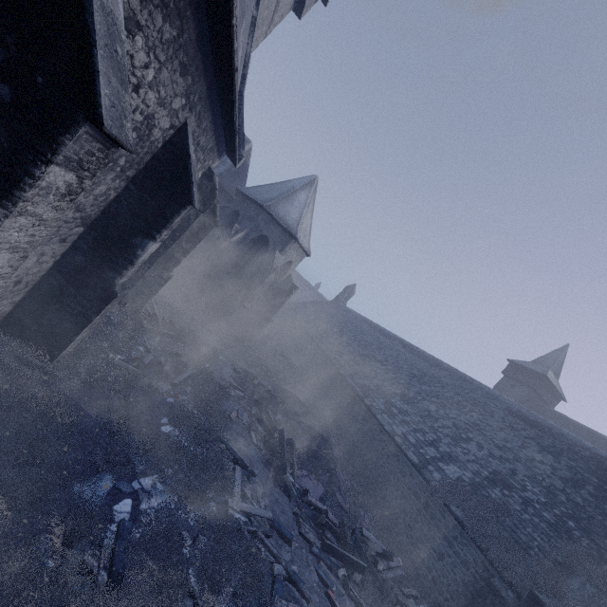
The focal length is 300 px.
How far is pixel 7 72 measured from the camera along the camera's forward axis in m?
2.09

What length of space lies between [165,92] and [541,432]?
20.8m

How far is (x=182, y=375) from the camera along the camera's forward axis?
32.9 ft

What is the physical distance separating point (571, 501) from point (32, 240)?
56.9 feet

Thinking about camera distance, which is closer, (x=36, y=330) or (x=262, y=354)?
(x=36, y=330)

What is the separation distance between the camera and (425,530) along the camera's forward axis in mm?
11523

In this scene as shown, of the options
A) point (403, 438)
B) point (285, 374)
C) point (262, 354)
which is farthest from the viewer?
point (285, 374)

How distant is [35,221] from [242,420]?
10.0m

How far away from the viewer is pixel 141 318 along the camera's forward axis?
11.2 meters

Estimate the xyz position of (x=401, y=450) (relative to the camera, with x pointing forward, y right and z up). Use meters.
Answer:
(14.48, 4.68, -6.99)

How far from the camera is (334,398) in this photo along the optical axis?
71.2 ft

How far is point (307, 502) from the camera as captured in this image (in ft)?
30.9

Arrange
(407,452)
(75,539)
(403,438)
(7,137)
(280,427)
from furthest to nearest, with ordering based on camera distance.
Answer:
(403,438), (407,452), (280,427), (75,539), (7,137)

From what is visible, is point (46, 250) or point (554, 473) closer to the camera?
point (46, 250)

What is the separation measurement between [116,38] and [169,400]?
849 cm

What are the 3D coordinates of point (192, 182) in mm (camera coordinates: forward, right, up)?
(6316, -2319, 2517)

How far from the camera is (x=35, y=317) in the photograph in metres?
6.17

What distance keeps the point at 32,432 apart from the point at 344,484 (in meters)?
11.7

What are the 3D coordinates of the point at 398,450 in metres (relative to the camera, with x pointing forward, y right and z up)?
(14.85, 4.66, -7.17)

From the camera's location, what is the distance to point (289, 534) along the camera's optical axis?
25.5 feet

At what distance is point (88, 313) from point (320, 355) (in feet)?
75.4

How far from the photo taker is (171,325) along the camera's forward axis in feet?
40.0

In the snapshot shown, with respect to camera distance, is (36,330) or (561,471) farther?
(561,471)
